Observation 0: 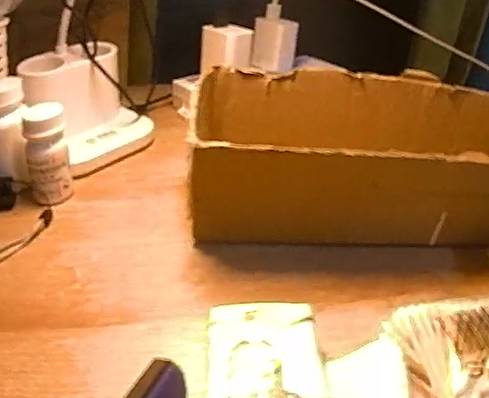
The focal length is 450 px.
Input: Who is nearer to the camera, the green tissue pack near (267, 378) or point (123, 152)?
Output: The green tissue pack near (267, 378)
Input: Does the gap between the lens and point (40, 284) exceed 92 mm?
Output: Yes
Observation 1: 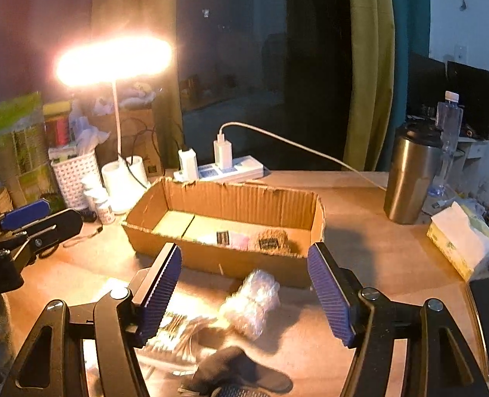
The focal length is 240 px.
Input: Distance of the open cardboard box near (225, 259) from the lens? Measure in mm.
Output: Around 267 mm
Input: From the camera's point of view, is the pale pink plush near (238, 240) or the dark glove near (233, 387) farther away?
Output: The pale pink plush
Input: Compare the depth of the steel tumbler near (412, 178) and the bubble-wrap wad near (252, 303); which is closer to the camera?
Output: The bubble-wrap wad
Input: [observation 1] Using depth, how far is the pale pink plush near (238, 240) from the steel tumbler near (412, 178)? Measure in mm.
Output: Around 282 mm
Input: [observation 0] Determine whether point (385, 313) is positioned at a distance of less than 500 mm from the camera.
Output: Yes
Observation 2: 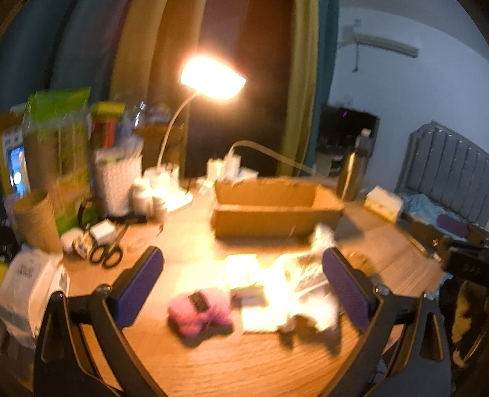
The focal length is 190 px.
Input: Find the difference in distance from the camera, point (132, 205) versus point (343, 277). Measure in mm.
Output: Around 274 mm
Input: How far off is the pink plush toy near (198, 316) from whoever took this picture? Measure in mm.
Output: Around 175 mm
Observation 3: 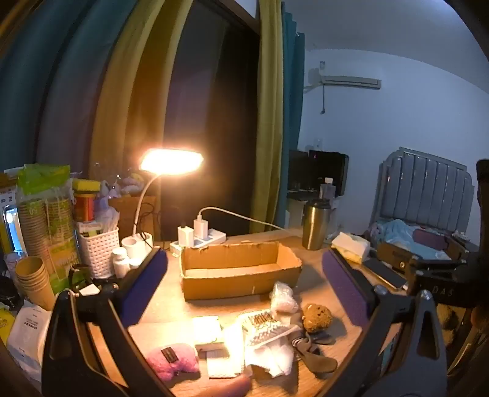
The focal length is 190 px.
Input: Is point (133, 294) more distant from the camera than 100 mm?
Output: No
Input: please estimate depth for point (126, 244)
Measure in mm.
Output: Around 389 mm
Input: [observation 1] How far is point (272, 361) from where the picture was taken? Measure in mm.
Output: Around 199 mm
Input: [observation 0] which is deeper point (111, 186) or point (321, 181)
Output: Point (111, 186)
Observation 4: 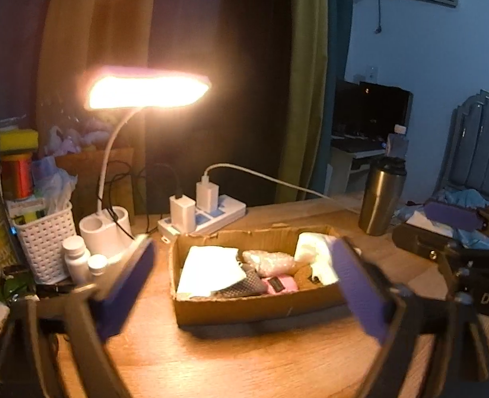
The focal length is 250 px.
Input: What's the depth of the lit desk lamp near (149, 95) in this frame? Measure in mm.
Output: Around 206 mm
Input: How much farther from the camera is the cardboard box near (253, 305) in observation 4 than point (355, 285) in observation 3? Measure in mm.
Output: 196 mm
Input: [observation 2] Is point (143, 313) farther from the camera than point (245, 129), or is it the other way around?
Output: Point (245, 129)
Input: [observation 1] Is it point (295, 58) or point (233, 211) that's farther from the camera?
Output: Point (295, 58)
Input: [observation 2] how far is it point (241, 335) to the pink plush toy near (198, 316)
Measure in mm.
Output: Around 56 mm
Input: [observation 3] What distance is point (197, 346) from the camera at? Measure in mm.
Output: Around 206 mm
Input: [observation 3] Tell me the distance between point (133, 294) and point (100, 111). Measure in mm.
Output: Around 625 mm
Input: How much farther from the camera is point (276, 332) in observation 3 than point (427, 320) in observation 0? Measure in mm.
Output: 58 mm
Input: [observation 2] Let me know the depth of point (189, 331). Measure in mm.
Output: Around 162 mm
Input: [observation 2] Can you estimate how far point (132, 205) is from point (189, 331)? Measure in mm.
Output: Around 293 mm
